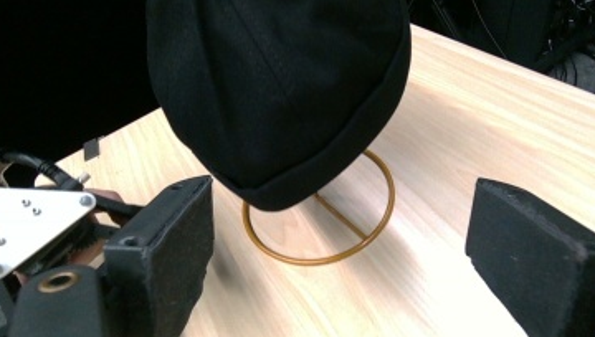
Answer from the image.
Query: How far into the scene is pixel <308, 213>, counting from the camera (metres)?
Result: Approx. 0.363 m.
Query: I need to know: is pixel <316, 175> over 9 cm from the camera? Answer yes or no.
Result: Yes.
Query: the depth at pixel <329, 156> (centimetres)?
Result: Approx. 20.6 cm.
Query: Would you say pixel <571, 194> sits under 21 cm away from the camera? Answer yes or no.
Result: No.
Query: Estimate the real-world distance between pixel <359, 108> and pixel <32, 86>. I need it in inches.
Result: Approx. 43.5 in.
